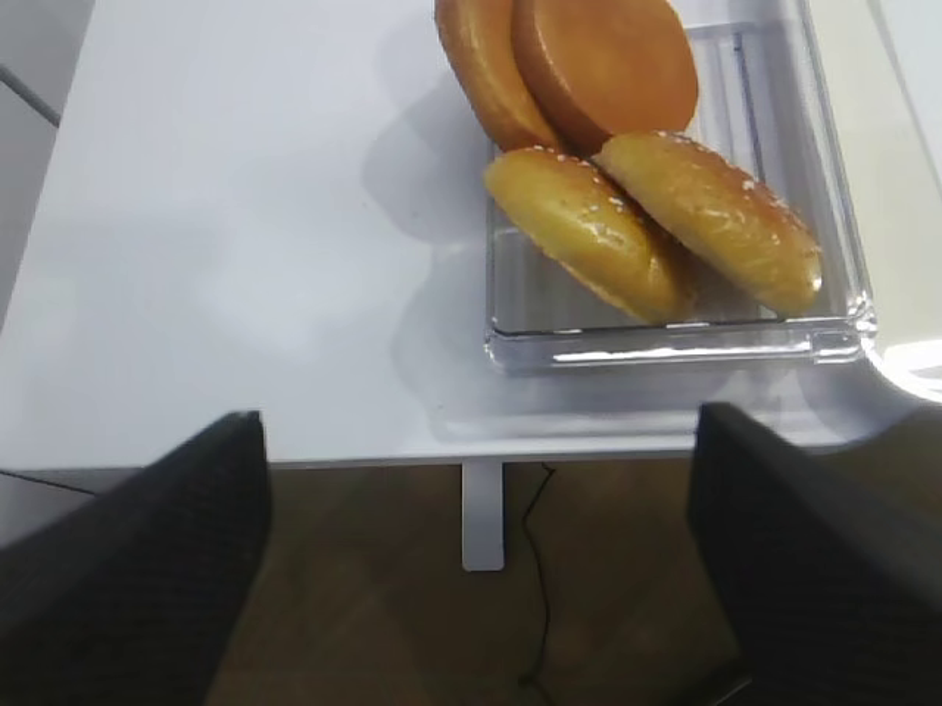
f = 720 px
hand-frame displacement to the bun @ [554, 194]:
right by 0.027 metres, up by 0.022 metres and forward by 0.135 metres
